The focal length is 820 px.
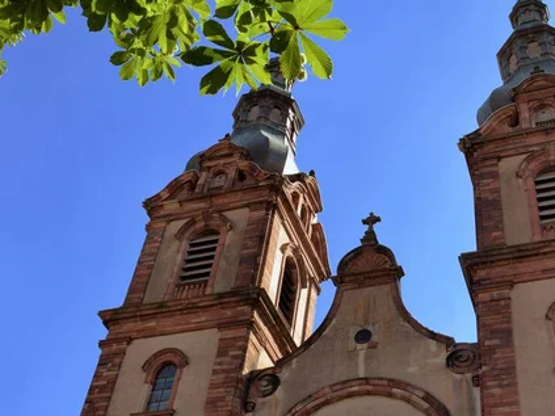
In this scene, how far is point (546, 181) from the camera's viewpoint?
2209 cm

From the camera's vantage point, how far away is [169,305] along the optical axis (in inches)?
890

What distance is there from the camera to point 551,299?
61.2ft

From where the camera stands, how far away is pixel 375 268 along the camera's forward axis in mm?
21844

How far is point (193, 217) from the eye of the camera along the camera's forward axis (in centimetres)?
2604

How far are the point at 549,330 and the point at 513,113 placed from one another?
27.8ft

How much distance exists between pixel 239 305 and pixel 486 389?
23.6 ft

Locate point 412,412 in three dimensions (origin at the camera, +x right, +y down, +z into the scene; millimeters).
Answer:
(2975, 4508, 17981)

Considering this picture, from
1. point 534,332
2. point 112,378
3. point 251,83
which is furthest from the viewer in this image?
point 112,378

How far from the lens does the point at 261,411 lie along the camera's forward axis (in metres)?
19.6

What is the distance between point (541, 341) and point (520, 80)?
1167 centimetres

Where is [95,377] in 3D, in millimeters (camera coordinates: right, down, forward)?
(-4806, 4466, 21867)

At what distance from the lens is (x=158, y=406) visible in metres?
20.7

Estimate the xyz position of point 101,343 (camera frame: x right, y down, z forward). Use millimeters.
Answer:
(-4836, 3722, 22835)

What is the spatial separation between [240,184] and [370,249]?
19.3 feet

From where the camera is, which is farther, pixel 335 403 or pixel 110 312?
pixel 110 312

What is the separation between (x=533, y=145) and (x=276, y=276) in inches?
331

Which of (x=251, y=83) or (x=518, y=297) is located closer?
(x=251, y=83)

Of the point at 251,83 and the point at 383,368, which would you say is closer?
the point at 251,83

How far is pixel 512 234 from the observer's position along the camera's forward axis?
68.5 ft

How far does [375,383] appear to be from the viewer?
1875 cm

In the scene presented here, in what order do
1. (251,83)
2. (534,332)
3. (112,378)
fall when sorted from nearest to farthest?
(251,83) → (534,332) → (112,378)

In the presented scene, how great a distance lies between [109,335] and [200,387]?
12.5ft
